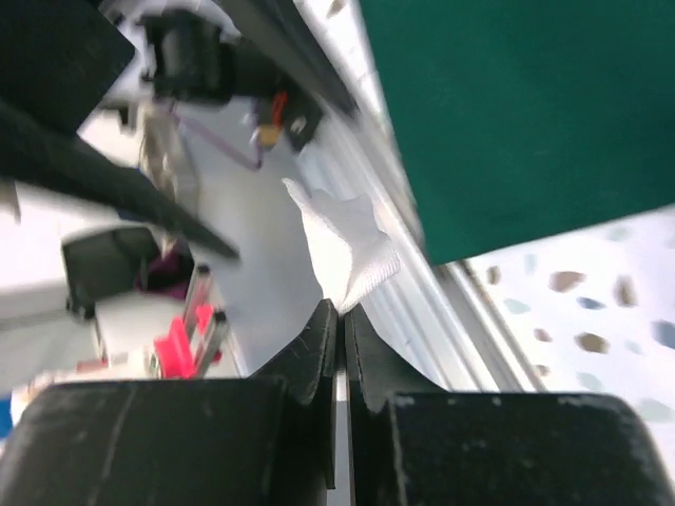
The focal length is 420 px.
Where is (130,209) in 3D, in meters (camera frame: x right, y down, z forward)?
(-0.066, -0.015, 0.125)

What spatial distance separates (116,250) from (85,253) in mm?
150

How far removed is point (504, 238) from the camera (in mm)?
280

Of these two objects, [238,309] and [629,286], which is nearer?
[629,286]

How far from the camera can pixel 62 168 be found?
0.362 feet

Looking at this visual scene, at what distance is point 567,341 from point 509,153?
124 millimetres

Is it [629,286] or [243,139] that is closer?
[629,286]

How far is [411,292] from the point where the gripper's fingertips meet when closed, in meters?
0.226

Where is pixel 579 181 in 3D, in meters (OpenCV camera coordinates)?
(0.133, -0.044, 0.234)

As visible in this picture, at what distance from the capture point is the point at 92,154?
118mm

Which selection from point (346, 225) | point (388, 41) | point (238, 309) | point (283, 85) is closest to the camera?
point (346, 225)

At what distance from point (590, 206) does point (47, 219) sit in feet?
9.136

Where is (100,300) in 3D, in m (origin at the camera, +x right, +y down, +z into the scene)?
(-1.335, 0.226, 2.239)

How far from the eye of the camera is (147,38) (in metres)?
0.374

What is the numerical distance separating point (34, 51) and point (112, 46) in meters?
0.025

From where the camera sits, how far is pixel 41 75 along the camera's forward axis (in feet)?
0.423

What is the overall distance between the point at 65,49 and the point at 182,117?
0.785 metres

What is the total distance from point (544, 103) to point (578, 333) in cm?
14.0

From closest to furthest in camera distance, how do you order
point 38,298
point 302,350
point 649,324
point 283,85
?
1. point 302,350
2. point 649,324
3. point 283,85
4. point 38,298

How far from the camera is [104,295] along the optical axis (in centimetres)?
223.3

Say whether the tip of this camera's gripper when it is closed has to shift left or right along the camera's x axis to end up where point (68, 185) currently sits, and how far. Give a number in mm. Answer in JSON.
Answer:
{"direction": "left", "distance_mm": 75}

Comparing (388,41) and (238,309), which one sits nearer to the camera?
(388,41)

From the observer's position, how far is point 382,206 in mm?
381

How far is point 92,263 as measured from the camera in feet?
7.378

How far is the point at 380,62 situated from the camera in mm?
350

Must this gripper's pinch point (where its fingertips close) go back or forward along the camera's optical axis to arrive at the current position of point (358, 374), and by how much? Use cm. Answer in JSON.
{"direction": "back", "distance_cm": 6.8}

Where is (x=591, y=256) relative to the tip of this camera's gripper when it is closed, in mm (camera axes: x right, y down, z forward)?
(143, -19, 88)
